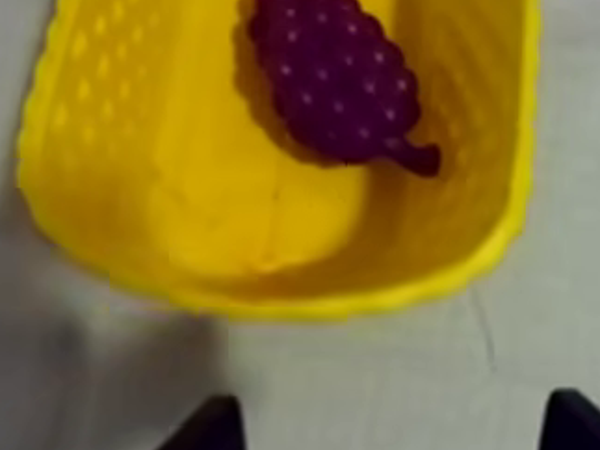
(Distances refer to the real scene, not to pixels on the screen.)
**Any idea how far point (378, 142) is from point (286, 99)?**
4.9 cm

**What is the depth value of point (314, 12)?**
35.0 cm

**Work out how far point (286, 99) is from the camera's viewpoint.**
34.5 cm

**Compute the depth of point (396, 93) in camera coordinates.**
34.0 cm

**Tell me how far into the scene point (36, 313) sits, measured from the camera.**
34.9 cm

